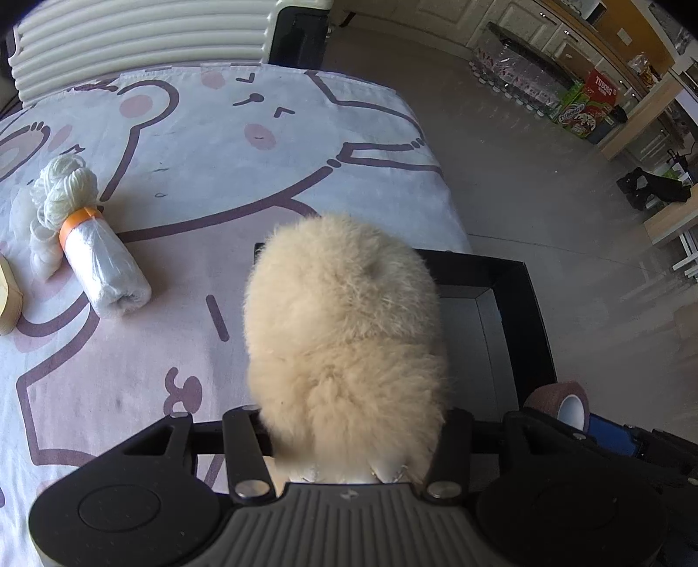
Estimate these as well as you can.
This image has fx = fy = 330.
The camera sees the surface at (273, 441) at a depth of 93 mm.
The surface at (190, 394) sits 193 mm from the camera.
From where the picture was taken, the surface at (191, 116) is about 276 mm away.
From the camera's viewpoint, the closer of the surface at (548, 93) and the surface at (177, 361) is the surface at (177, 361).
The distance between the lens and the surface at (518, 213) is 655 mm.
In this image, the depth of the surface at (425, 369) is roughly 95 mm.
A straight line from the surface at (190, 394) to the surface at (425, 369) would be 163 mm long.
